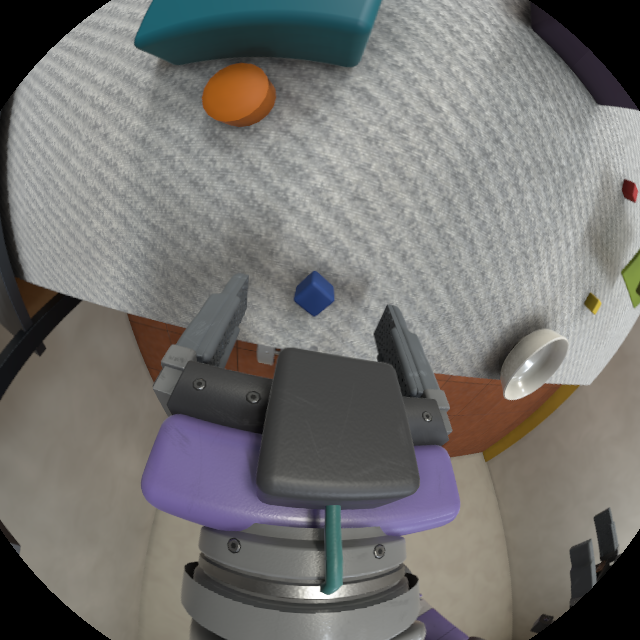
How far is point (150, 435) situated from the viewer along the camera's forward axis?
5.311 feet

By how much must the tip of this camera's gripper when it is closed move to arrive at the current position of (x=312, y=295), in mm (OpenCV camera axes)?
(-3, -8, 12)

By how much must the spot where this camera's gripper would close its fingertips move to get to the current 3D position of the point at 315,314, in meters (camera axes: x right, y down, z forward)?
(-0.001, 0.005, 0.023)

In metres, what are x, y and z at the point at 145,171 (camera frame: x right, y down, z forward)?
(-0.146, -0.124, 0.124)

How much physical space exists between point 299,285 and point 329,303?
0.030 metres

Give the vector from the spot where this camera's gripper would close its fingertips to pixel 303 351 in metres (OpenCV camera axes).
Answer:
(-0.001, 0.017, -0.102)

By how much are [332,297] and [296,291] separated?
2.9 centimetres

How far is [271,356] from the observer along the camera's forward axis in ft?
2.976

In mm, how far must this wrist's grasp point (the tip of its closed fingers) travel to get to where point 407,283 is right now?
87

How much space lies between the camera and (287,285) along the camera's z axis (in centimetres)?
19.2

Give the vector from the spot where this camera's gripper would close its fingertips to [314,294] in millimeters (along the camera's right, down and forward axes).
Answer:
(-1, -9, 12)

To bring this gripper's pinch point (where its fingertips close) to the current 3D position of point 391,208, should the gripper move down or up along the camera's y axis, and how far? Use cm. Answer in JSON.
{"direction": "up", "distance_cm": 7.2}

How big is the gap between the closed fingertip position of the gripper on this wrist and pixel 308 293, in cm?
1.6

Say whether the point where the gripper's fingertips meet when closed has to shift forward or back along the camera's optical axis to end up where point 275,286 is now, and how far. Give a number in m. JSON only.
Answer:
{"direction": "forward", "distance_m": 0.035}

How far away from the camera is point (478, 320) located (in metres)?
0.210

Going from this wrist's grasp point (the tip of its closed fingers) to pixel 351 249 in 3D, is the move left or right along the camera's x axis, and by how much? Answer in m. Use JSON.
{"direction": "right", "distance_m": 0.027}

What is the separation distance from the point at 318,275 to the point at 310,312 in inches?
1.17

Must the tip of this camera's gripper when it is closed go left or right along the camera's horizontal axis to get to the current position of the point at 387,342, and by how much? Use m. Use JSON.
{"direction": "right", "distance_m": 0.046}

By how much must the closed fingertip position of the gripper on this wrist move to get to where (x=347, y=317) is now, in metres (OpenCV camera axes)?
(0.028, 0.007, 0.053)

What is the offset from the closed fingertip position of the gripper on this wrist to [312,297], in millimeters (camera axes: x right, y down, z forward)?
(-3, -7, 13)
